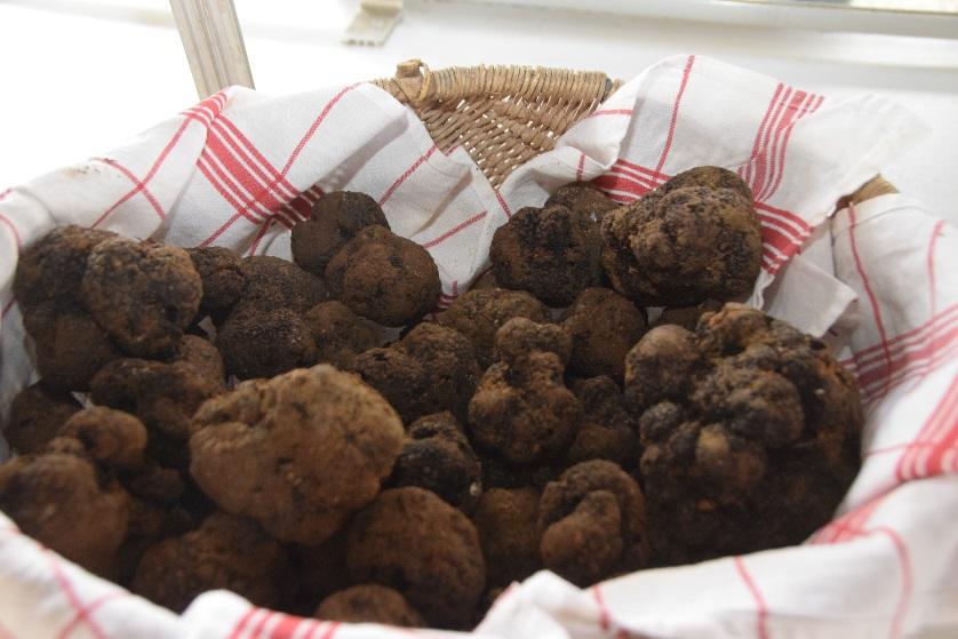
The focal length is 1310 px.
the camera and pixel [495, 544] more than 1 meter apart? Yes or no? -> No
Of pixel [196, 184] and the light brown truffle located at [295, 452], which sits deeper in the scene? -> Pixel [196, 184]
